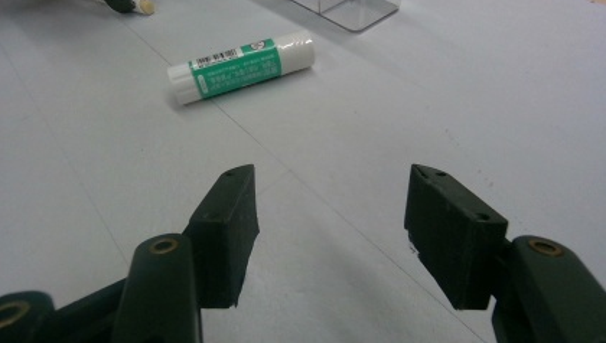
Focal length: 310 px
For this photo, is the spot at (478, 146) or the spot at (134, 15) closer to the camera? spot at (478, 146)
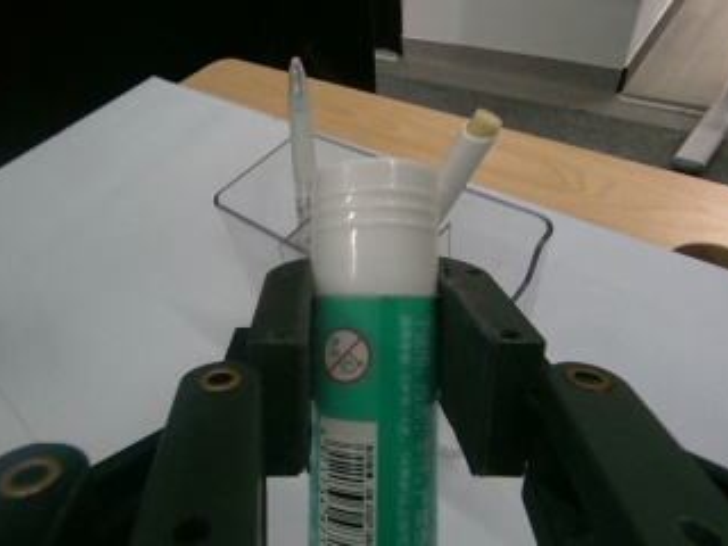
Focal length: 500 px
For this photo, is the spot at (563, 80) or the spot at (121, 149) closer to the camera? spot at (121, 149)
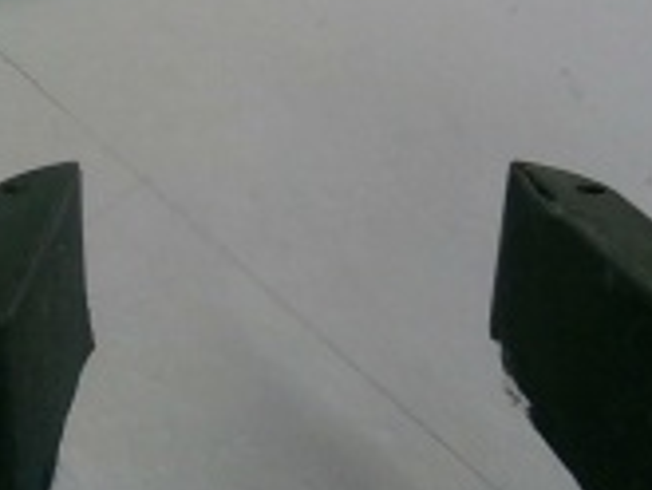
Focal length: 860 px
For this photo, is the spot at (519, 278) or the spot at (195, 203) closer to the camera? spot at (519, 278)
